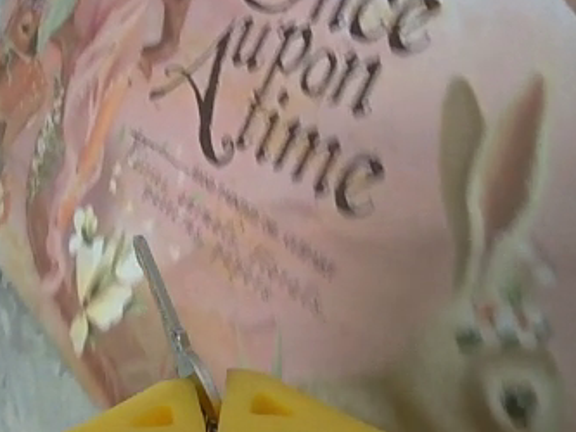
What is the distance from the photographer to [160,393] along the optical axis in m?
0.086

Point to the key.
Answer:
(165, 313)

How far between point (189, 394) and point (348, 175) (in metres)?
0.048

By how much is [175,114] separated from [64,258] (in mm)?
52

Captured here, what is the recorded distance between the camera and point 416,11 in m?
0.114

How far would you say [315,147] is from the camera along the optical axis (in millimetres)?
123

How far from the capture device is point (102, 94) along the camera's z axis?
17.5 centimetres

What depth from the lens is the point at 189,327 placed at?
0.448 feet

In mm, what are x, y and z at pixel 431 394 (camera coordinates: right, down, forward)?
(20, 25, 100)

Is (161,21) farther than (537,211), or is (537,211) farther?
(161,21)

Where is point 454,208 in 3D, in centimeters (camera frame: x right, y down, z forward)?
(2.4, -0.1, 10.3)

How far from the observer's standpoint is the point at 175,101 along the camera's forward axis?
154mm

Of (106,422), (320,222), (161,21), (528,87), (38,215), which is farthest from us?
(38,215)

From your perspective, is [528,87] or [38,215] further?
[38,215]

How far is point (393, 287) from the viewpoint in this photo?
0.352 ft

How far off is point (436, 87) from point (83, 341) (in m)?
0.101

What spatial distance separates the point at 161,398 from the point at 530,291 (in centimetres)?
5.0

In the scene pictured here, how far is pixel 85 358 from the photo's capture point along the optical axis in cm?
15.7

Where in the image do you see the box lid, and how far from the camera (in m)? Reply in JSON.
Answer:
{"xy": [424, 88], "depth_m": 0.110}
